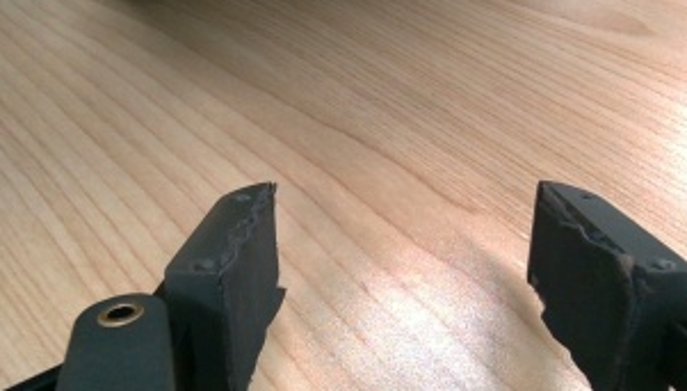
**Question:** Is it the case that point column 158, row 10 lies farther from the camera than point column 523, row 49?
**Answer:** yes

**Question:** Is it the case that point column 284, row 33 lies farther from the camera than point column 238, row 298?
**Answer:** yes

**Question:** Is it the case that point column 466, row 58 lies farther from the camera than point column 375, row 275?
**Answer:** yes

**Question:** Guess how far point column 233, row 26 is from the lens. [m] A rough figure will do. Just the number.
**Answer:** 0.17

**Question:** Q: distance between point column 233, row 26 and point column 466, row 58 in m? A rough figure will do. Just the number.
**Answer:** 0.08

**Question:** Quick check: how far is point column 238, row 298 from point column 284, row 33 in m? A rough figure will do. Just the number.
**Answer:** 0.12

